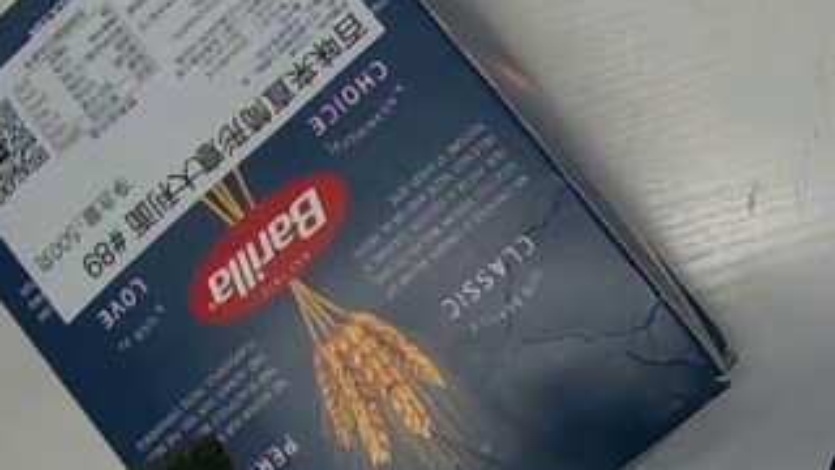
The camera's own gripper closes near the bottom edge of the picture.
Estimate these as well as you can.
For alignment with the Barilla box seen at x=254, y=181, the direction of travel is left.
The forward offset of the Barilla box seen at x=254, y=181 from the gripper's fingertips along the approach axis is 0.109 m.
